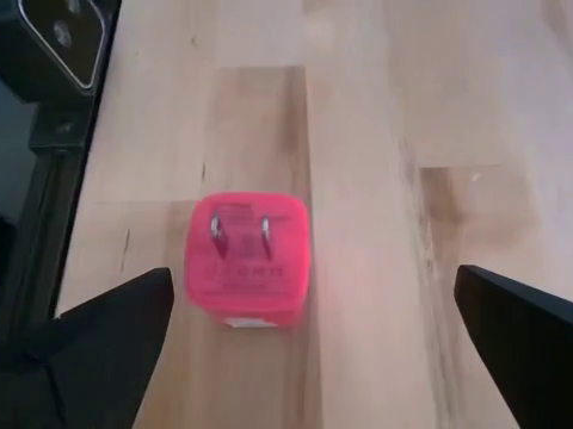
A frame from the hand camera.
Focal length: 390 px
Input: quick check: the black frame rail at (47,238) left or right of the tool tip
Output: Left.
Input: which way to nudge the arm for the pink block at (248,259), left or right
Output: Left.
Input: 2.3 in forward along the gripper axis — would that still leave it short of the black frame rail at (47,238)? (yes/no)
Output: No.
